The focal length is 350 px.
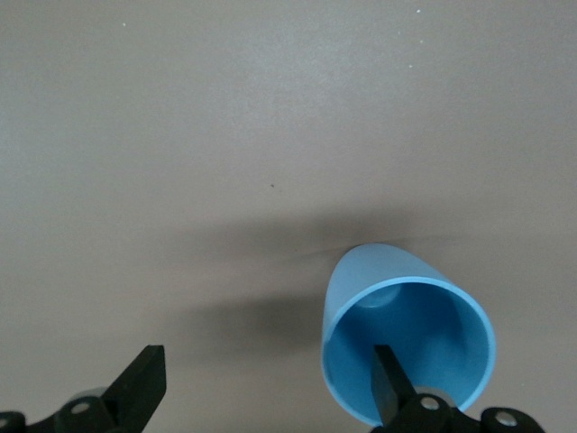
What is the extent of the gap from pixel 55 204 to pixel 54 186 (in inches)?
0.52

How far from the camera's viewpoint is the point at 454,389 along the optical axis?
0.554ft

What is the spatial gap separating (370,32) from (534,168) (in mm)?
139

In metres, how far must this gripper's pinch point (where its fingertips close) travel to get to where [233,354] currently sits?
0.121

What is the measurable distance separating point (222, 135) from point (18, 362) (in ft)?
0.828

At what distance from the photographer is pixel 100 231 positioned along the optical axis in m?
0.256

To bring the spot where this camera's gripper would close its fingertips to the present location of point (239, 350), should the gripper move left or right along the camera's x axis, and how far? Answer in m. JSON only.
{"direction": "left", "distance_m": 0.030}

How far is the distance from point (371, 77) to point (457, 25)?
0.193 feet

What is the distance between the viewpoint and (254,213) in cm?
24.6

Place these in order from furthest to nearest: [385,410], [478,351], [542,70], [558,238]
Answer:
[558,238]
[542,70]
[478,351]
[385,410]

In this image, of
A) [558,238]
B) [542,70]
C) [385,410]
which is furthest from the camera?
[558,238]

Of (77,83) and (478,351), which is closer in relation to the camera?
(478,351)

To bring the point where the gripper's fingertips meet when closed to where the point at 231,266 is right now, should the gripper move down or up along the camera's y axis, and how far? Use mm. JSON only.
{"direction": "up", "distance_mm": 28}

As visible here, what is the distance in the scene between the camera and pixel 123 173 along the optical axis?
9.66 inches

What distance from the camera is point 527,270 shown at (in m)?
0.244

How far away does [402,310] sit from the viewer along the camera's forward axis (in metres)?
0.237

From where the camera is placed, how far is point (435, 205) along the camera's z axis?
23.8 centimetres

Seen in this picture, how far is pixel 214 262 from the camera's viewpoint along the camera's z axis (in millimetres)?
256

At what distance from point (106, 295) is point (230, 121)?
0.536ft

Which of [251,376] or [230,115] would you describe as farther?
[251,376]

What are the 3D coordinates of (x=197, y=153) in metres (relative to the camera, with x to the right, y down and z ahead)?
(-0.064, -0.046, 0.239)

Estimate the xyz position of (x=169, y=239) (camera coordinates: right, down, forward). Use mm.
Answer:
(-89, 14, 254)

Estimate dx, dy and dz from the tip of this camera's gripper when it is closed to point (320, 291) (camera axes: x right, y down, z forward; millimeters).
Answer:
(32, -10, 92)

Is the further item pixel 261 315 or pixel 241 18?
pixel 261 315

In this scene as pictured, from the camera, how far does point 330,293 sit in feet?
0.639

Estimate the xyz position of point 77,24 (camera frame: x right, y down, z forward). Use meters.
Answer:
(-0.139, -0.127, 0.225)

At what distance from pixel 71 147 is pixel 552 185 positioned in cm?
33.0
